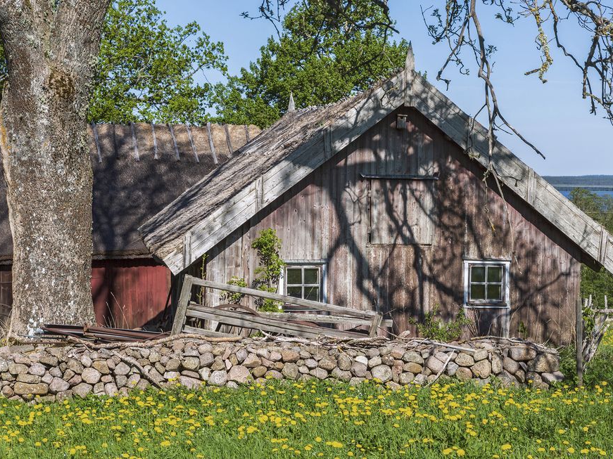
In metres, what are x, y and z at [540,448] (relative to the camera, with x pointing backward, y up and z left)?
(-6.74, -2.07, -2.21)

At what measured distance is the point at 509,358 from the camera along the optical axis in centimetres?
1008

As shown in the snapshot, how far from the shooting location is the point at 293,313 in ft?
35.7

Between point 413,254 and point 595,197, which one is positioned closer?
point 413,254

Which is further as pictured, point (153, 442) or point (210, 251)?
point (210, 251)

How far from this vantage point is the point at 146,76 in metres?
31.4

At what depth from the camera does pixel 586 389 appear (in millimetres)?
9849

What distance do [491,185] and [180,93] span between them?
22.6m

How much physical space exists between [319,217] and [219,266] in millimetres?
1882

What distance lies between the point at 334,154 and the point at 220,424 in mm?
5600

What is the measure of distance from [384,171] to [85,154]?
4910 millimetres

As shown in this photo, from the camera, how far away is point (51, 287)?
34.6ft

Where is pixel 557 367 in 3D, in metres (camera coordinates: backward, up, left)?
(-10.10, -1.96, -3.55)

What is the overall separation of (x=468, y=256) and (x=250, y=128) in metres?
10.2

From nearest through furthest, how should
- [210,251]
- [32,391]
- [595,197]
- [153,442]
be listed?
[153,442], [32,391], [210,251], [595,197]

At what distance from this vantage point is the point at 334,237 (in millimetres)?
12197

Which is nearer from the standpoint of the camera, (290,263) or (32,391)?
(32,391)

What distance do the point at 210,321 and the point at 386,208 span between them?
11.7 ft

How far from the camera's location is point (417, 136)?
12.5m

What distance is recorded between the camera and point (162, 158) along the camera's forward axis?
19147 millimetres

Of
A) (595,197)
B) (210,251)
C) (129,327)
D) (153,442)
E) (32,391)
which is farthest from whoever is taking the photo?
(595,197)

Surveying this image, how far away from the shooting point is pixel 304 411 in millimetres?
8111

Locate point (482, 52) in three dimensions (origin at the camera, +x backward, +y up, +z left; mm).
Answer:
(-7750, 1923, -1908)
